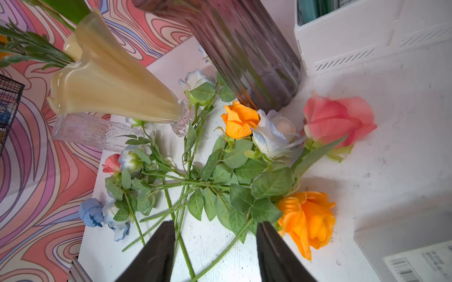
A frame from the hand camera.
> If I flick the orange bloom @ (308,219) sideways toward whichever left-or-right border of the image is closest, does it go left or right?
right
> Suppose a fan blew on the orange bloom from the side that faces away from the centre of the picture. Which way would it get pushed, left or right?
left
